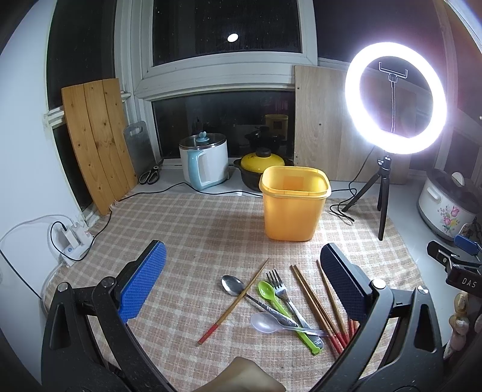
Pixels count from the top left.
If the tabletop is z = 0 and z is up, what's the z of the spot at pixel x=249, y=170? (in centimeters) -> ~7.3 centimetres
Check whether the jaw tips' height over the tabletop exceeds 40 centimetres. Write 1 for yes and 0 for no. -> 0
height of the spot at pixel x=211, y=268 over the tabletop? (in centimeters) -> ~0.0 centimetres
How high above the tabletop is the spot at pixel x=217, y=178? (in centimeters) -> ~2.8 centimetres
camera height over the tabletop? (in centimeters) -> ~32.0 centimetres
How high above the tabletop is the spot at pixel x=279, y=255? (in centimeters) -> ~0.0 centimetres
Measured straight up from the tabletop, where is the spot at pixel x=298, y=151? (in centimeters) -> ~10.0 centimetres
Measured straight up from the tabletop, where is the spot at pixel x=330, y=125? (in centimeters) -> ~20.3 centimetres
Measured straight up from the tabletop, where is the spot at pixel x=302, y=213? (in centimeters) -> ~8.9 centimetres
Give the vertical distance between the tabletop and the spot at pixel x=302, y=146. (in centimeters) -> ~12.1 centimetres
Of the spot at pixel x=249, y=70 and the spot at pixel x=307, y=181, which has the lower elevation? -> the spot at pixel x=307, y=181
